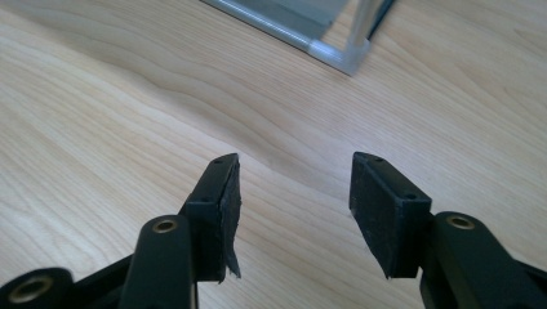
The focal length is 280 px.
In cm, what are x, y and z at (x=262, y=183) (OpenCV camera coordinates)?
(-0.6, 1.8, 17.0)

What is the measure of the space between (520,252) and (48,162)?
28.5 centimetres

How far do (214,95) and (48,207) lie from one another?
0.12m

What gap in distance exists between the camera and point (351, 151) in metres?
0.18

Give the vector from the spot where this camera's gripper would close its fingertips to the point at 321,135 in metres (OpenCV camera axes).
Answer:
(0.023, -0.018, 0.069)

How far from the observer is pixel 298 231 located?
6.33 inches

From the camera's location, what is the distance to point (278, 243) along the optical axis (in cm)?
15.8

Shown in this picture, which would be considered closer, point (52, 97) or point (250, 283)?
point (250, 283)

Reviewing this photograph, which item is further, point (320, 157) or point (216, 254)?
point (320, 157)

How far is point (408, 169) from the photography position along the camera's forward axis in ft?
0.57

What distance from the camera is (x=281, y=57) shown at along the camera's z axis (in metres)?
0.20

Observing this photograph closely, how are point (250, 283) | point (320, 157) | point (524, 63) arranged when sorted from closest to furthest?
point (250, 283), point (320, 157), point (524, 63)

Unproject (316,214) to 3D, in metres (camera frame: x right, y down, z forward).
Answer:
(0.026, 0.035, 0.164)

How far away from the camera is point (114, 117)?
18.6 cm

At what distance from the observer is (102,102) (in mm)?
190

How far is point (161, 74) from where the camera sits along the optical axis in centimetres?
19.8

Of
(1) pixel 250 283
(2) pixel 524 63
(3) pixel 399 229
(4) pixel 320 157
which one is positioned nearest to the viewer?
(3) pixel 399 229

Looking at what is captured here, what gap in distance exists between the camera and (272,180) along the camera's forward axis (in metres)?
0.17

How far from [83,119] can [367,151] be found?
0.614 ft

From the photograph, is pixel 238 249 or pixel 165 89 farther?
pixel 165 89

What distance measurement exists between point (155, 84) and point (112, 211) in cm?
8.9

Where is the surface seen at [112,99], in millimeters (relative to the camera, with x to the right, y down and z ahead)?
(-109, -37, 190)

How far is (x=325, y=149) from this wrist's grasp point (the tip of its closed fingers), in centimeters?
7.1

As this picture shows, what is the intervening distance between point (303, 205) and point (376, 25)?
0.15 metres

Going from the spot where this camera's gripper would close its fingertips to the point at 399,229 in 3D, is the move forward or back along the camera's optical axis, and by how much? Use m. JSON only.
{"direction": "back", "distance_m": 0.040}

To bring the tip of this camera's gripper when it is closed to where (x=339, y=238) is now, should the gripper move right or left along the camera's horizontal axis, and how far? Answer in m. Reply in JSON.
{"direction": "right", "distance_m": 0.029}

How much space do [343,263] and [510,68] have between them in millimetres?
184
